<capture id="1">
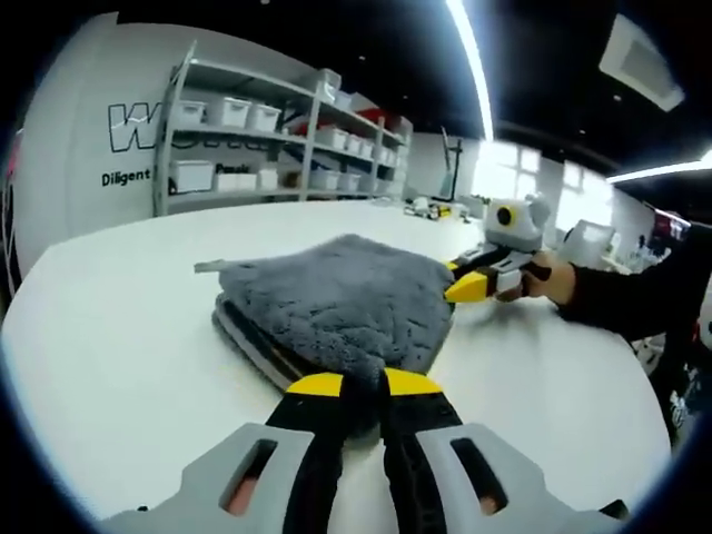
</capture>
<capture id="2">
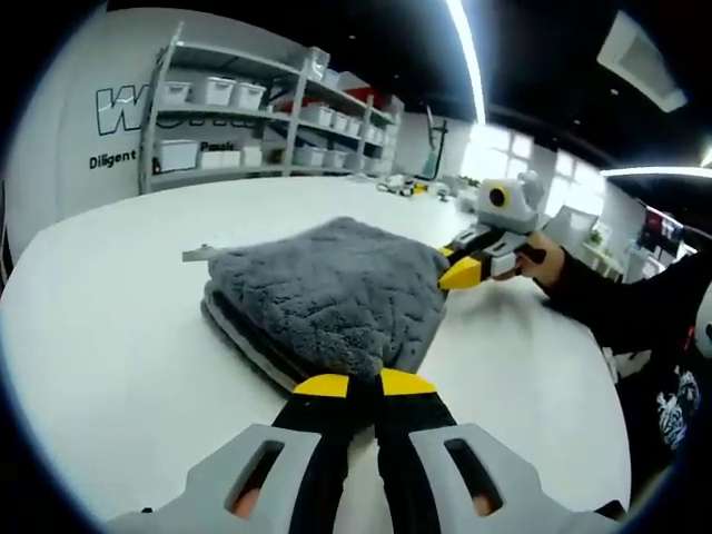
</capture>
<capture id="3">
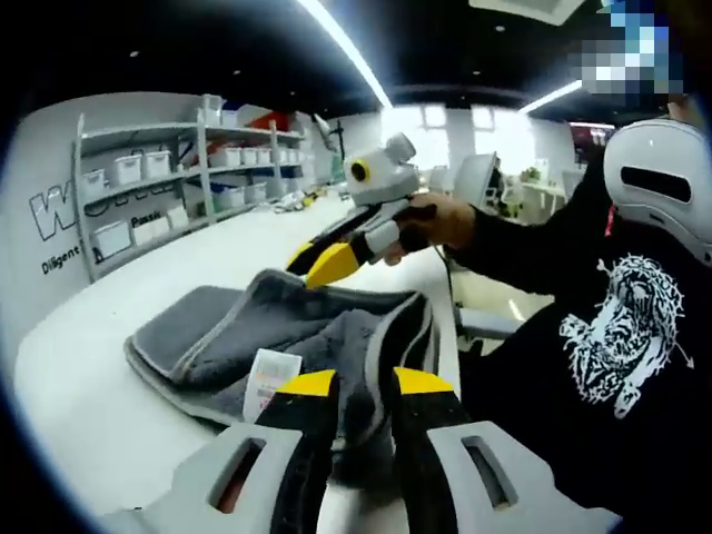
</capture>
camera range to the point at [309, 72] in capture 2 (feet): 6.4
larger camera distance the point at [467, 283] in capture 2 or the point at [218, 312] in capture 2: point at [467, 283] in capture 2
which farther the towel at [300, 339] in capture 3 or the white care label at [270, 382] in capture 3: towel
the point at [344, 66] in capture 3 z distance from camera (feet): 9.8
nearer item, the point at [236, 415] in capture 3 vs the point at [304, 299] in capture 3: point at [236, 415] in capture 3
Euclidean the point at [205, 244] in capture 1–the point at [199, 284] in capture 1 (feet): 0.6
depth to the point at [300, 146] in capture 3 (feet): 14.9
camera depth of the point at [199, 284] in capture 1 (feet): 0.8
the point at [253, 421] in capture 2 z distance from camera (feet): 0.3
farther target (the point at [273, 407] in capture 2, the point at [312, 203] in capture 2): point at [312, 203] in capture 2
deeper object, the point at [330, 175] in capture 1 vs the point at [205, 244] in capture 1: point at [330, 175] in capture 1
